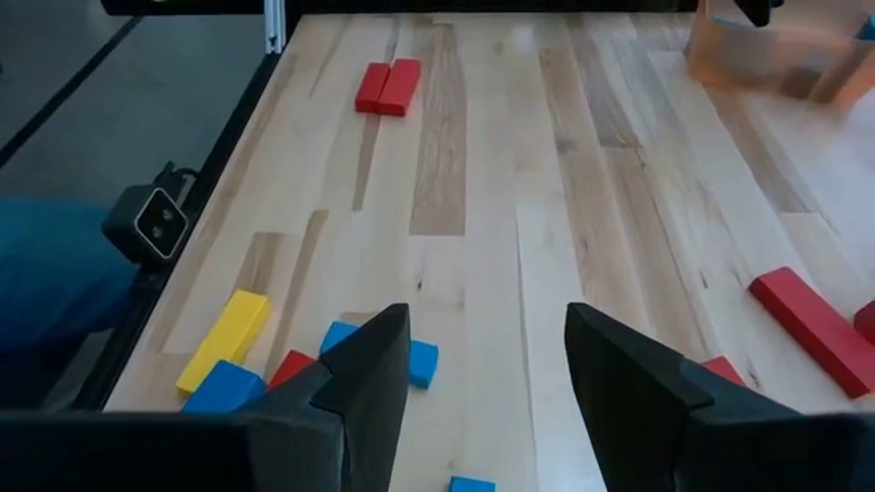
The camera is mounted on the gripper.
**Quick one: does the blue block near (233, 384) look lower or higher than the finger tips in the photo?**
Lower

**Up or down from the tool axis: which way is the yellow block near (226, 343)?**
Down

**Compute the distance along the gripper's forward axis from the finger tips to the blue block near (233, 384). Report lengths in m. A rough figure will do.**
Roughly 0.12m

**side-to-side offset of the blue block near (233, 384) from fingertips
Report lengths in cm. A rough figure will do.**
Left: 14cm

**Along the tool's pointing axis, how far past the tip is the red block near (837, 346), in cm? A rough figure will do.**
Roughly 15cm

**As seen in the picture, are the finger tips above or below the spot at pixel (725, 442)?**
Above

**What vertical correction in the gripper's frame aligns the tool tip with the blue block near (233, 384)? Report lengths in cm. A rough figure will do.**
Down: 11cm

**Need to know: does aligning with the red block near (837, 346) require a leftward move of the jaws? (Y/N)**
N

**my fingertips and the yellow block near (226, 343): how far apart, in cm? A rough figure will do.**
Roughly 24cm

